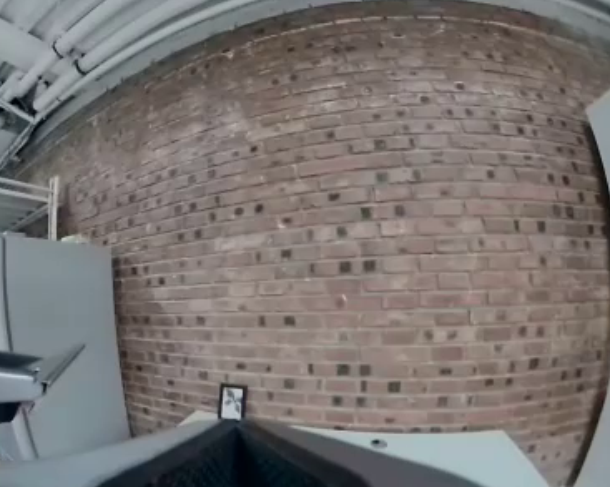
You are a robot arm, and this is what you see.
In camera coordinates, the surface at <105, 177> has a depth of 1.05 metres.
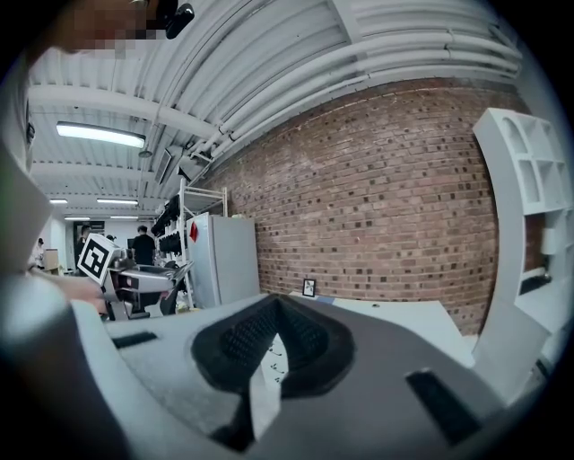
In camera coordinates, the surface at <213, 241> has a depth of 1.01 metres.
